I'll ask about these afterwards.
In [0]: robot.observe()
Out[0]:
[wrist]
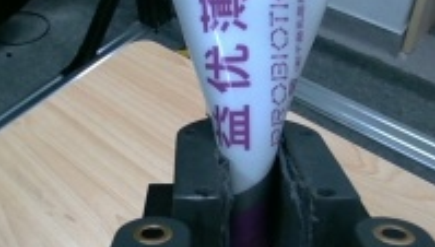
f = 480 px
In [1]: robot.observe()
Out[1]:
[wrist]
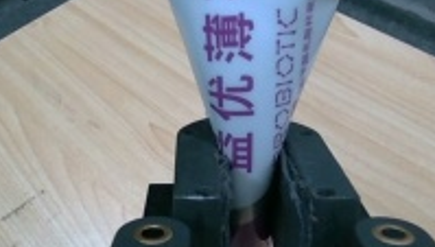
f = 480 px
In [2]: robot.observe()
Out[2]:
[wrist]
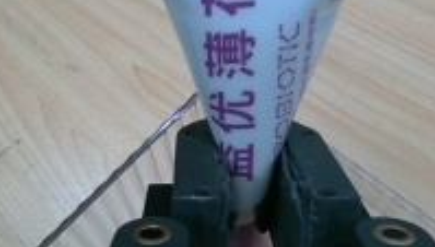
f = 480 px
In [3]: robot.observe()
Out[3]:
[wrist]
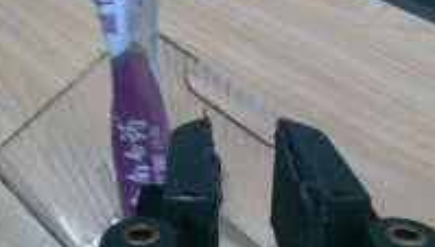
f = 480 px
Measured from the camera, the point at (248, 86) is 345 millimeters away.
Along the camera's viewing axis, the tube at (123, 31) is 172 millimeters out.
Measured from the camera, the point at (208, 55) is 363 millimeters away.
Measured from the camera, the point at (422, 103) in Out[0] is 1310 millimeters away.
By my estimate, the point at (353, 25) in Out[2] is 309 millimeters from the camera.
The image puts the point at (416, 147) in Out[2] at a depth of 257 millimeters.
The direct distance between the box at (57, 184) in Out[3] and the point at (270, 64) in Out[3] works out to 190 millimeters.
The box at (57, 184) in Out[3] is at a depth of 225 millimeters.
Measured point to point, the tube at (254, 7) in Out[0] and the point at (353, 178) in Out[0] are 343 millimeters apart.
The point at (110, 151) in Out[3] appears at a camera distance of 240 millimeters.
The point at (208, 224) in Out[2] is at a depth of 76 millimeters.
